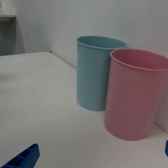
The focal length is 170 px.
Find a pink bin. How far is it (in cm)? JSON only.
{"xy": [136, 94], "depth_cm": 40.4}
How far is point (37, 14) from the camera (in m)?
1.125
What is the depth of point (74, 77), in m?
0.804
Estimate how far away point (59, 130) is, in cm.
49.0
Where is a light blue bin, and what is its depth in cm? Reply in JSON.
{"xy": [95, 73], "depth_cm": 51.3}
